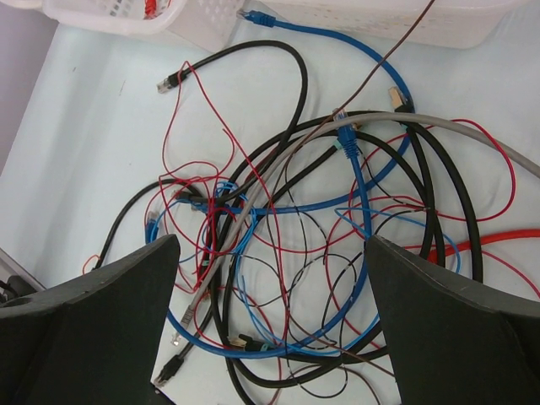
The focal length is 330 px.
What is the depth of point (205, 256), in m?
0.34
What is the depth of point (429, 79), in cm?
28.3
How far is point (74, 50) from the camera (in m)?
0.55
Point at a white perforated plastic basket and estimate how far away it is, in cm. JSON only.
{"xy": [203, 23], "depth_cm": 33.2}
